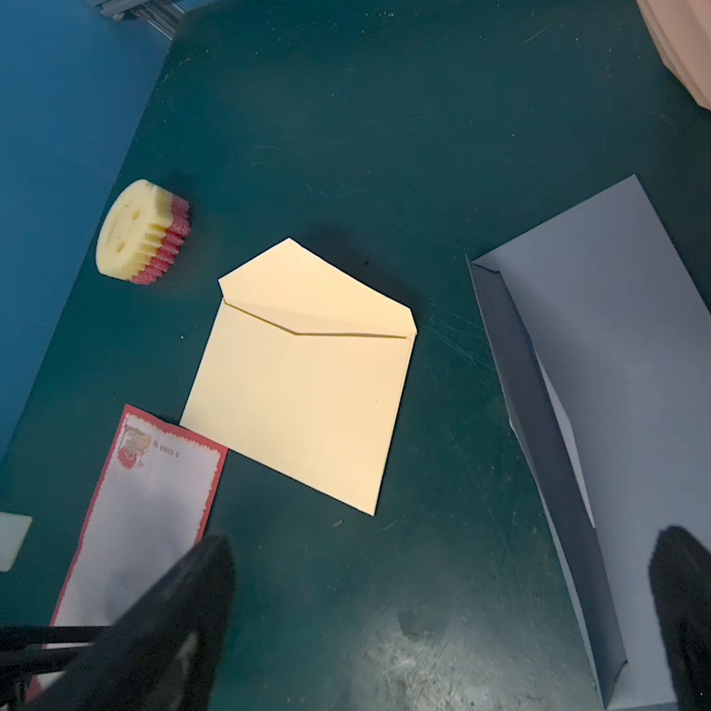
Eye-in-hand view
**distance gripper fingertips→the envelope @ 300,378, in meters? Just the number.**
0.283

**Sideways move to line up with the paper @ 588,298, please. Answer in meters.**
right: 0.089

**how far do I still have to push forward to be even with the paper @ 588,298
Answer in meters. Just the number.**
0.176

